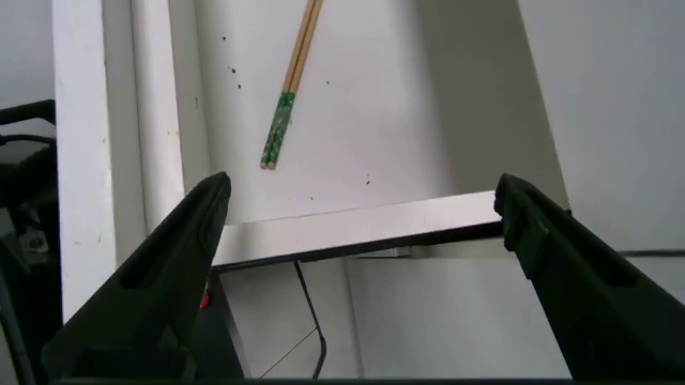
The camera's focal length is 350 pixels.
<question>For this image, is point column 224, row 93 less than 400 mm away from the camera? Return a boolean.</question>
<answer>true</answer>
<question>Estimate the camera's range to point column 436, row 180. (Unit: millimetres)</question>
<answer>It's roughly 334 mm from the lens.</answer>
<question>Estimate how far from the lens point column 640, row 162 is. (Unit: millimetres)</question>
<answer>132 mm.</answer>
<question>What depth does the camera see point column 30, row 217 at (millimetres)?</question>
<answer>That's 394 mm.</answer>
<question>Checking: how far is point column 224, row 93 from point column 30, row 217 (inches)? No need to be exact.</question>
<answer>The distance is about 11 in.</answer>
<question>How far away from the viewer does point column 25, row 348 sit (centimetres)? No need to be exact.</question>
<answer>The camera is 38 cm from point column 25, row 348.</answer>
